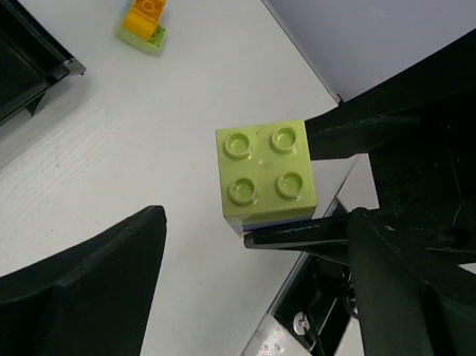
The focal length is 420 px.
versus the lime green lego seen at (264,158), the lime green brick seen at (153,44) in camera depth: farther
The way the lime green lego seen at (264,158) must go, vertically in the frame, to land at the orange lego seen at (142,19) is up.
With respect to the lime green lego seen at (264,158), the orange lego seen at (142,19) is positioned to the left in the frame.
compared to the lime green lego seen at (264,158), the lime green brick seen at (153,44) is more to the left in this shot.
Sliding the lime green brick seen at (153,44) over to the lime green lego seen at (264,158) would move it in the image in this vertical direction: down.
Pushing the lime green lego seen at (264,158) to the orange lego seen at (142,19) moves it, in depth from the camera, farther
